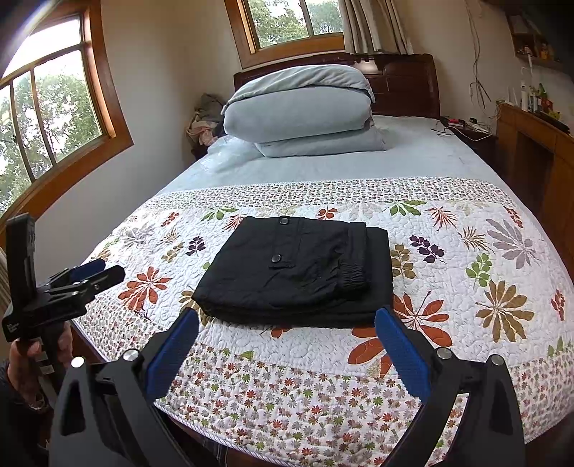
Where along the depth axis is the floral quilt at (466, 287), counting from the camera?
29.8 cm, roughly.

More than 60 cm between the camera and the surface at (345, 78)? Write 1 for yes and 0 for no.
1

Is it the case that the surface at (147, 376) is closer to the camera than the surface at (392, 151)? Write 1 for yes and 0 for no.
1

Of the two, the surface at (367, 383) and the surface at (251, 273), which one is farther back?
I think the surface at (251, 273).

